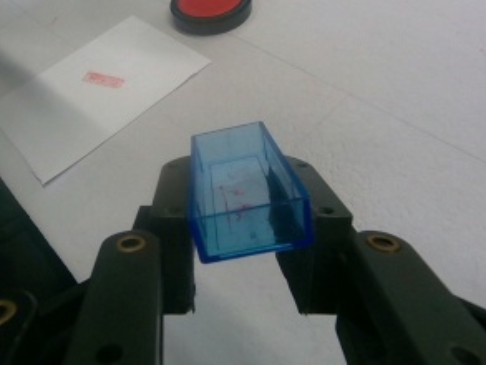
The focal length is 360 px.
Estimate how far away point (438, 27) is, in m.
0.261
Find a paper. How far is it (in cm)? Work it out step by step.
Position in the image: (68, 110)
Edge pixels: (17, 145), (168, 39)
Apparent size = sqrt((168 - 17)^2 + (145 - 39)^2) = 184 px
Actual size ≈ 14.3 cm
Depth = focal length * actual size / apparent size = 360 * 14.3 / 184 = 28.0 cm
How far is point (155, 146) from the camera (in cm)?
23.7
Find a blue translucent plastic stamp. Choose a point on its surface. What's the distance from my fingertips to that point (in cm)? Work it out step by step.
Where the fingertips would meet: at (230, 186), depth ≈ 11.2 cm
Blue translucent plastic stamp: at (249, 219), depth ≈ 7.5 cm
Ahead = object depth - fingertip depth = 7.5 - 11.2 = -3.7 cm
Right of the fingertips ≈ 0.1 cm
Down from the fingertips ≈ 0.5 cm
Total distance = sqrt(ahead^2 + right^2 + down^2) = sqrt((-3.7)^2 + 0.1^2 + 0.5^2) = 3.7 cm
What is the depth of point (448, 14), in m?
0.266
